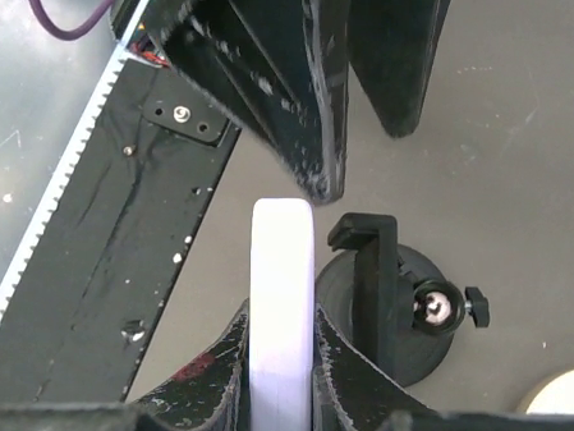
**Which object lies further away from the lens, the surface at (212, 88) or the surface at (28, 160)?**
the surface at (28, 160)

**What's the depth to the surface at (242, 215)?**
40.8 centimeters

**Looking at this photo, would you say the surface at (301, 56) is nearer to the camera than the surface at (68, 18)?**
yes

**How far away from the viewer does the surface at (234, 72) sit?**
16.3 centimeters

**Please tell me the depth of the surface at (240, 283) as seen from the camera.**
39.6 centimeters

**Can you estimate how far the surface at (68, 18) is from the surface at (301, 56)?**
38.6 centimeters

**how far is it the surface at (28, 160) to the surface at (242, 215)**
18.5 centimeters

